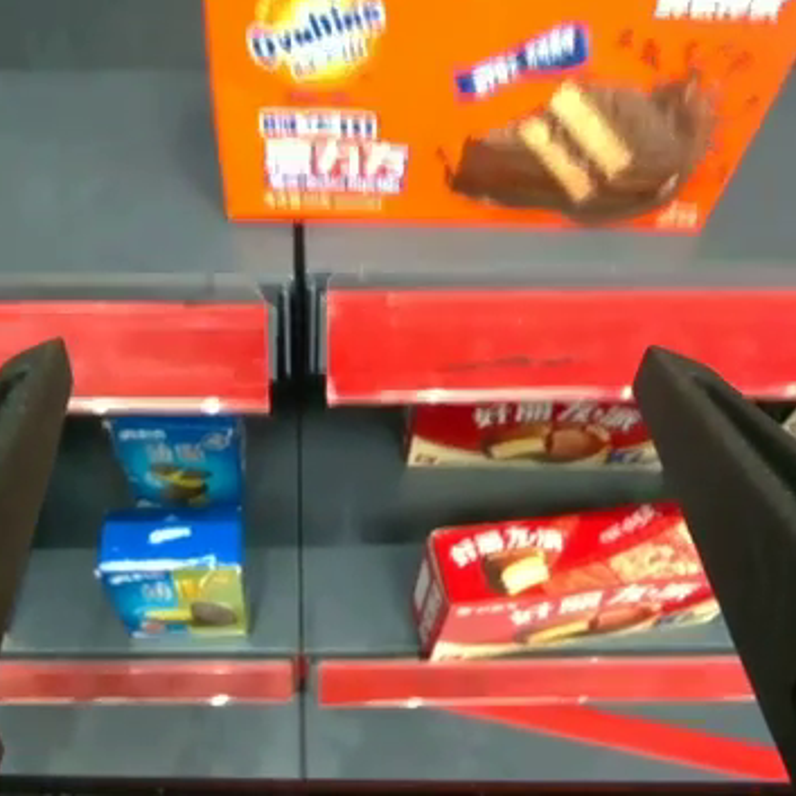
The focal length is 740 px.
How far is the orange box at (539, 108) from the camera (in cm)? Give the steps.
Physical size ≈ 18.6 cm
Opposite edges: (213, 108), (770, 108)
Apparent size = 770 - 213 = 557 px
Depth = focal length × physical size / apparent size = 740 × 18.6 / 557 = 24.7 cm
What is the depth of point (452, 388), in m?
0.284
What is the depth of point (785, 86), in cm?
34.7
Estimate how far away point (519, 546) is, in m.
0.534
